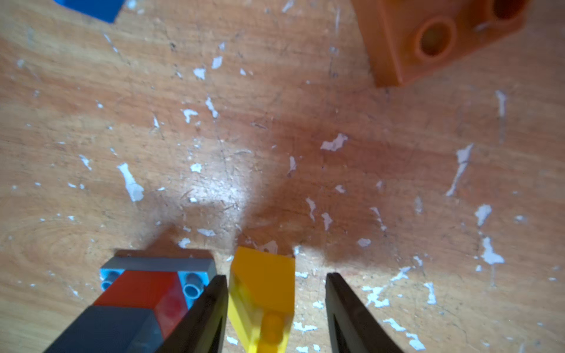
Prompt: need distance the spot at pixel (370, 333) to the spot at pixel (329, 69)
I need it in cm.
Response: ~8.5cm

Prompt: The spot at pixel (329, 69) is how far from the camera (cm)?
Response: ~7.6cm

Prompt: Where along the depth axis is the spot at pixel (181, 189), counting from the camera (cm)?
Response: ~10.0cm

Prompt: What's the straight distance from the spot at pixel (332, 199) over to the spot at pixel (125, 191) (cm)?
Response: ~10.6cm

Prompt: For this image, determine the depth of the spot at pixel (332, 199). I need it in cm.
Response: ~9.3cm

